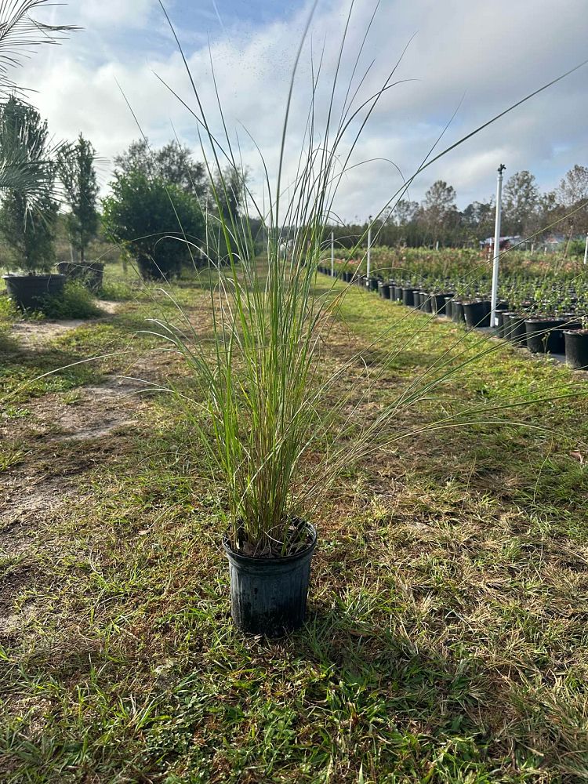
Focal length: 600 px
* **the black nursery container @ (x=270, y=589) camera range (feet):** 6.3
